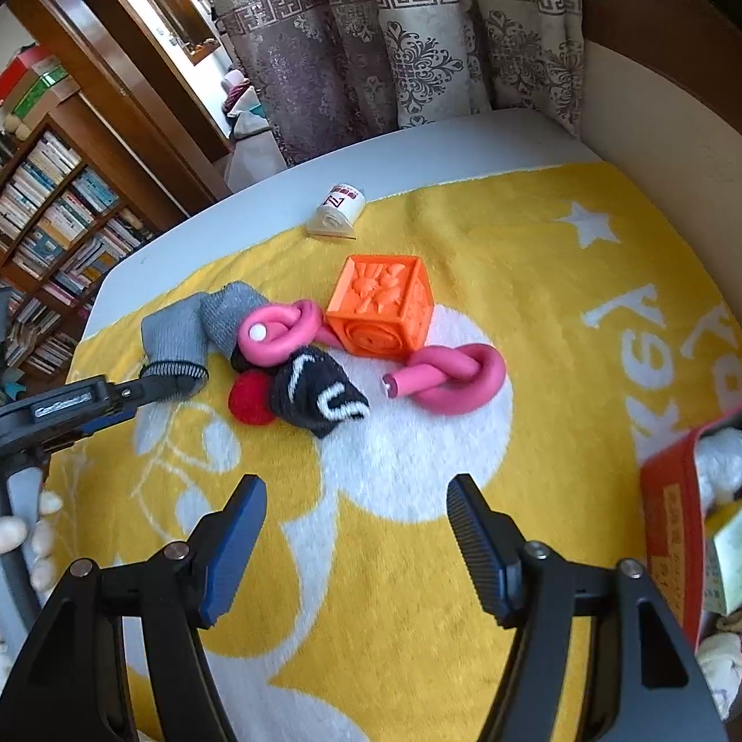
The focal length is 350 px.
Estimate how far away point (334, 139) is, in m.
0.461
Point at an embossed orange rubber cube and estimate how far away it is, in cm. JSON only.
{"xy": [380, 314], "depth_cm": 20.1}
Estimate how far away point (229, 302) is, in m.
0.264
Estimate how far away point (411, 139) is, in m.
0.365
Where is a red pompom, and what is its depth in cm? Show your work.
Position in the image: (249, 403)
Opposite edges: (246, 371), (254, 426)
Size in pixels = √((254 − 246)² + (426 − 371)²) = 56 px
Physical size ≈ 3.8 cm
Depth = focal length × physical size ÷ size in pixels = 350 × 3.8 ÷ 56 = 23.8 cm
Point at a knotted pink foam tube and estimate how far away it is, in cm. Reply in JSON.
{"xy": [448, 377], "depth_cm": 20.6}
